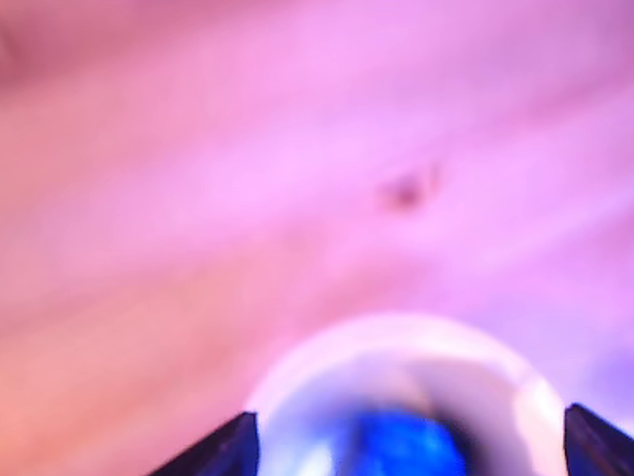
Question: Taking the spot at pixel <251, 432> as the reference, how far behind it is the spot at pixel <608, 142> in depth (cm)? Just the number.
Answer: 17

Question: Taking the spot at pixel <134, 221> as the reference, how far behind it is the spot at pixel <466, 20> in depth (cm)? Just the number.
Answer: 4

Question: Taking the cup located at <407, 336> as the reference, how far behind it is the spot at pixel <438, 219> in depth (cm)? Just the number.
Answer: 10

